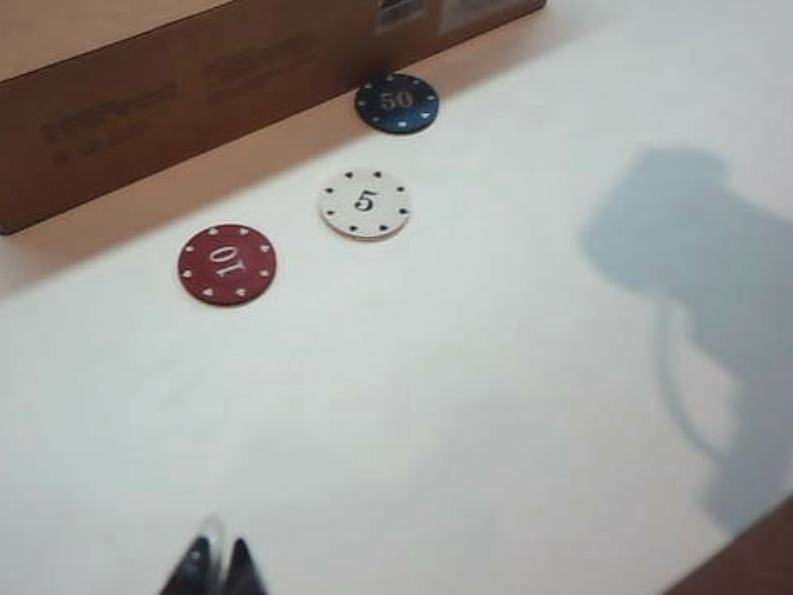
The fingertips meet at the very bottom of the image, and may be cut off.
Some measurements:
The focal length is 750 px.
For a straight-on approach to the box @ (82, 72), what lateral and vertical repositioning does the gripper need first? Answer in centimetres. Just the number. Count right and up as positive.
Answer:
[-6.7, 0.9]
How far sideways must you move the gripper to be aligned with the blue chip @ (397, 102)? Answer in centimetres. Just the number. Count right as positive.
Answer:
5.5
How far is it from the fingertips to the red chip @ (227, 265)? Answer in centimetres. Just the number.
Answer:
19.9
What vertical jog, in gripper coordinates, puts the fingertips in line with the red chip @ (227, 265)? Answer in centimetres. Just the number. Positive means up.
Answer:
-6.1
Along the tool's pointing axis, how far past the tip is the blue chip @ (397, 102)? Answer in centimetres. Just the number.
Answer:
27.4
